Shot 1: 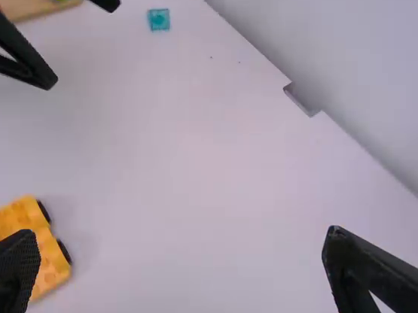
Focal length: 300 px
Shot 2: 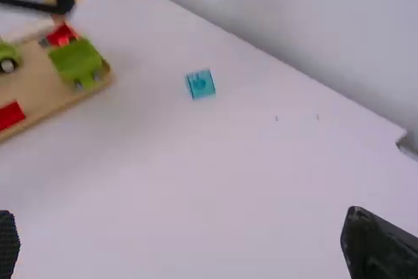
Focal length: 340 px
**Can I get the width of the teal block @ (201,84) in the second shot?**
Measured across, the teal block @ (201,84) in the second shot comes to 0.035 metres.

